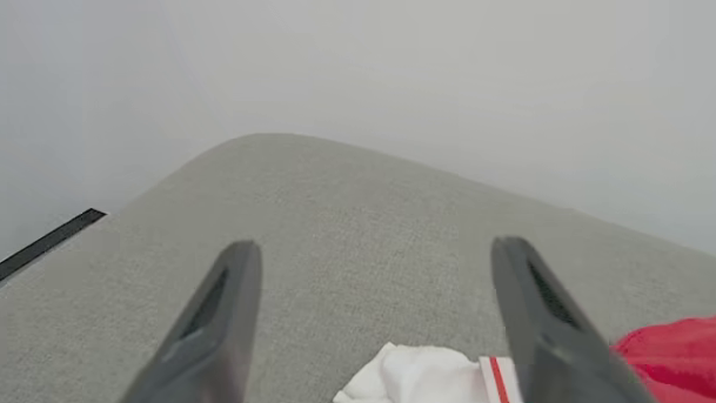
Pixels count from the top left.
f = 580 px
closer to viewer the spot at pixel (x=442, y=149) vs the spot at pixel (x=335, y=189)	The spot at pixel (x=335, y=189).
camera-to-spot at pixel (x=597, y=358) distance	7.3 cm.
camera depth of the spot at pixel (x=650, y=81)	59.0 cm.
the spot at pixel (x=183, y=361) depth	8.3 cm.
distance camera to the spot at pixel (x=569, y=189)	66.9 cm.
